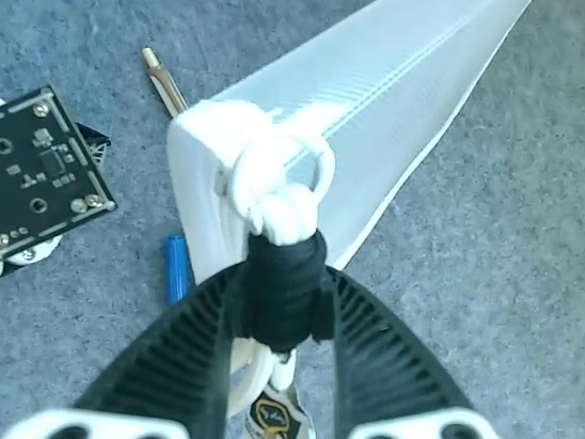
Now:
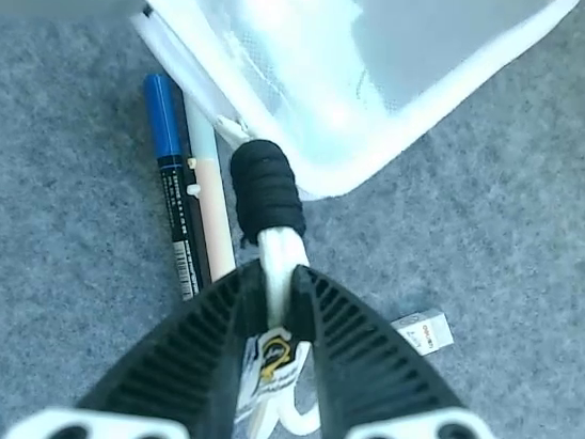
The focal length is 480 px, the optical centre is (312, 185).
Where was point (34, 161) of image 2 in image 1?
[66, 296]
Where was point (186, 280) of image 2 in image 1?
hidden
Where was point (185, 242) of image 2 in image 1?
hidden
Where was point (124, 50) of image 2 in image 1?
[152, 207]
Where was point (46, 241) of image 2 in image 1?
[68, 363]
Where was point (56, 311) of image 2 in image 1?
hidden
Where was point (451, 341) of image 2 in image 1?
out of view
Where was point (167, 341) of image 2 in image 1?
on the gripper
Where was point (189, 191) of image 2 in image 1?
hidden
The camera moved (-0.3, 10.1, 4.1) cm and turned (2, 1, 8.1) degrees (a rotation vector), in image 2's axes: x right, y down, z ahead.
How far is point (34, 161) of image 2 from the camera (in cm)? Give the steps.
Match in image 1: (66, 296)
Lens distortion: small
Without the rotation = (66, 296) rotated by (-2, -1, -8.1) degrees = (73, 350)
Disparity in y = 350 - 161 = 189 px
Pixels from centre = 350 - 185 = 165 px
Depth = (focal length * move down - pixels from centre * move ahead) / disparity = (480 * 10.1 - 165 * 4.1) / 189 = (4848 - 676.5) / 189 = 4171.5 / 189 = 22.1 cm
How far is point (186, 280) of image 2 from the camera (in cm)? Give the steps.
Match in image 1: hidden, so can't triangulate
Depth by eye ≈ 22.3 cm
